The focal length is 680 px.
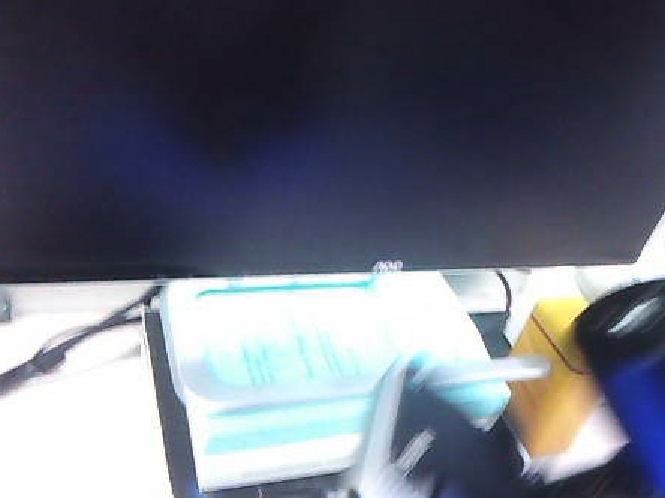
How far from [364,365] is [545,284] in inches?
9.78

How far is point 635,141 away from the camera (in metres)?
0.507

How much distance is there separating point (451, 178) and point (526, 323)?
0.228 metres

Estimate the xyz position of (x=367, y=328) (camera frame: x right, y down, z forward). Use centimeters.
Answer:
(3.1, 6.9, 58.9)

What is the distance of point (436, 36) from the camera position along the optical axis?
39.9cm

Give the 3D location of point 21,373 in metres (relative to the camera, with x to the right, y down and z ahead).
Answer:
(-0.251, 0.101, 0.589)

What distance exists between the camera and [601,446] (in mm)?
677

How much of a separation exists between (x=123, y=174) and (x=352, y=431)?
0.845 feet

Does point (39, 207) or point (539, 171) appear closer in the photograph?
point (39, 207)

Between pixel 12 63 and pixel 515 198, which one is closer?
pixel 12 63

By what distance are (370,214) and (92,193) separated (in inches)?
6.99

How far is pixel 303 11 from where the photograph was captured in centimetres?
36.7

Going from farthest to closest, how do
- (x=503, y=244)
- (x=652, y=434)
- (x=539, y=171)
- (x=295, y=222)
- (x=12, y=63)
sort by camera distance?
(x=503, y=244) > (x=539, y=171) > (x=295, y=222) > (x=12, y=63) > (x=652, y=434)

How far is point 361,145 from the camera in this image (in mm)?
435

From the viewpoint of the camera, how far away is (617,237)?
577 mm

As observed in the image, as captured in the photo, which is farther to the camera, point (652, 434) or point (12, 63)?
point (12, 63)

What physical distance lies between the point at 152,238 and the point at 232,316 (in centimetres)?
14.7

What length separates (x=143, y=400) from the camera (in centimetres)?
60.5

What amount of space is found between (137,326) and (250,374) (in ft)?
0.638

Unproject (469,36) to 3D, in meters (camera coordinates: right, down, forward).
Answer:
(0.083, -0.130, 0.405)

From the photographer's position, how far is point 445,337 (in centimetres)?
60.2

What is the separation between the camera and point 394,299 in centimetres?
62.8

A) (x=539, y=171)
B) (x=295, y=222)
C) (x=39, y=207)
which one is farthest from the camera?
(x=539, y=171)
